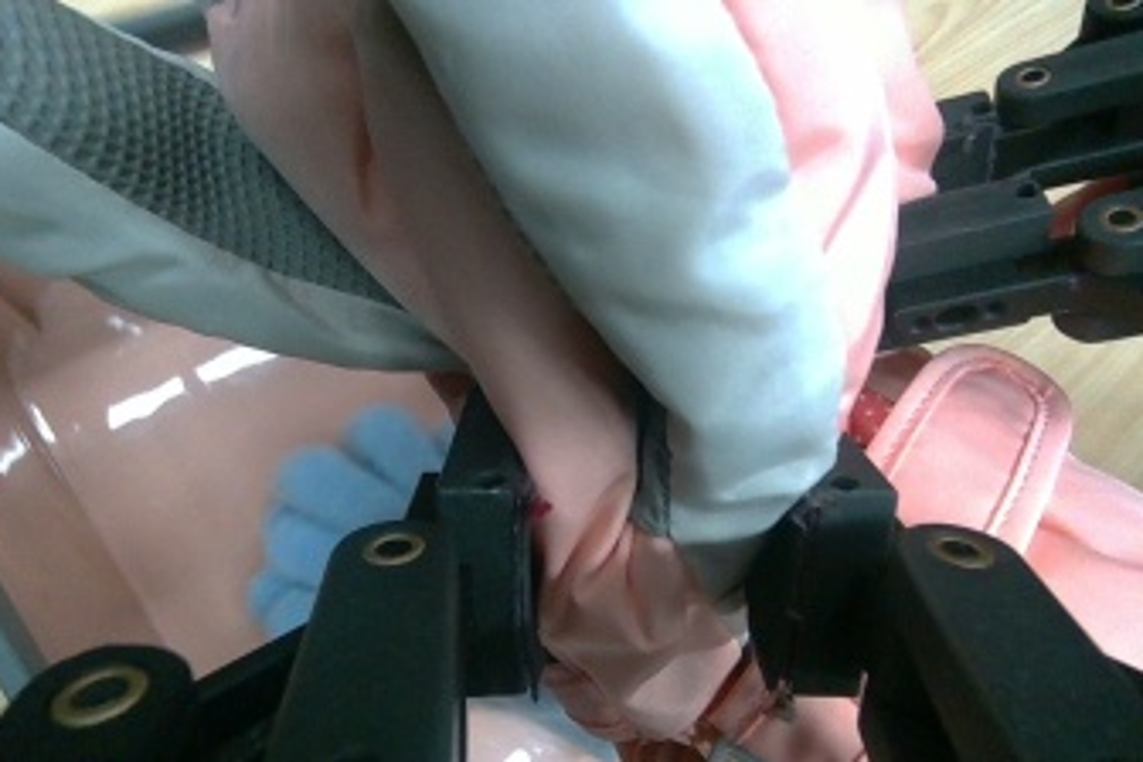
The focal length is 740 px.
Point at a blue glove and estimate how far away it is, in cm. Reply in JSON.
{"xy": [345, 484], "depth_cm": 22.5}
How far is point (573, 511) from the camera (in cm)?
8.3
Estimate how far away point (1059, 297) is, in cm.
10.3
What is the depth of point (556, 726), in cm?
23.5
